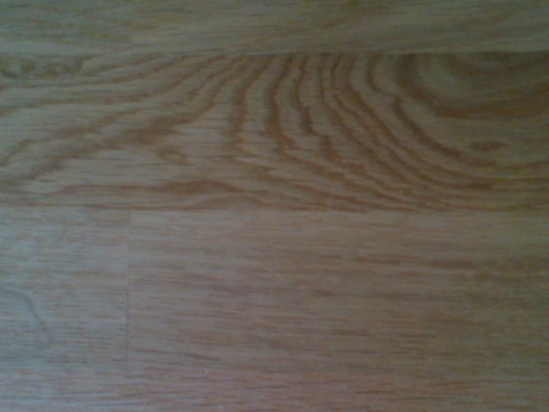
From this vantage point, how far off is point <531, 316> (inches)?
Maybe 8.2 inches.

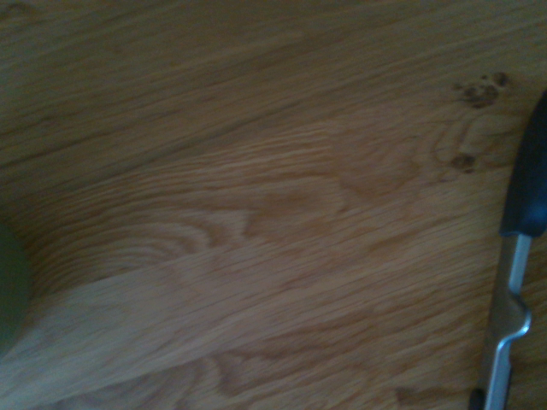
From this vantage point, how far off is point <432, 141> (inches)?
Maybe 10.7 inches.

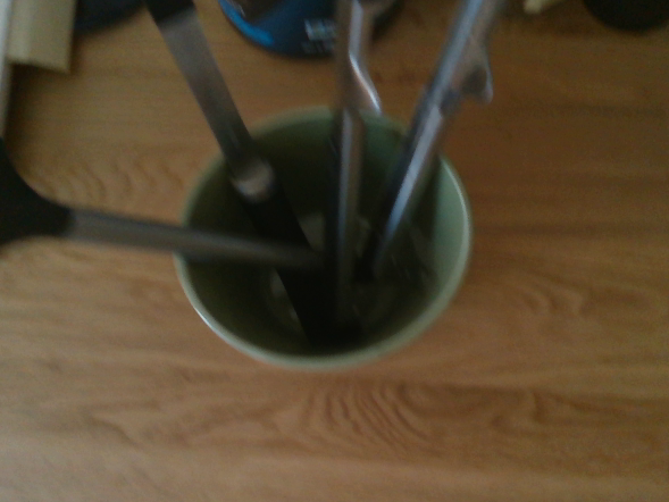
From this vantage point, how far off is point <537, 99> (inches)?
Maybe 18.0 inches.

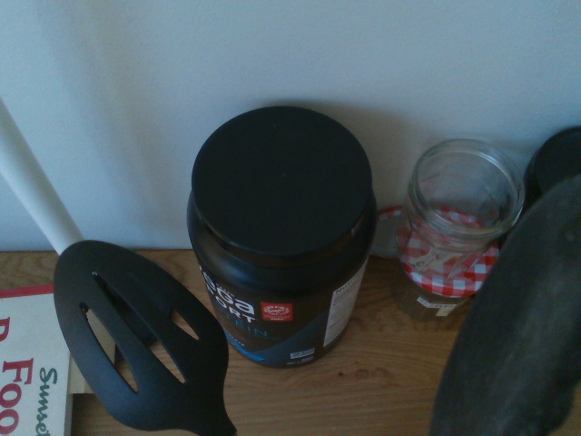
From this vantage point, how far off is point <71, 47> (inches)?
Maybe 13.1 inches.

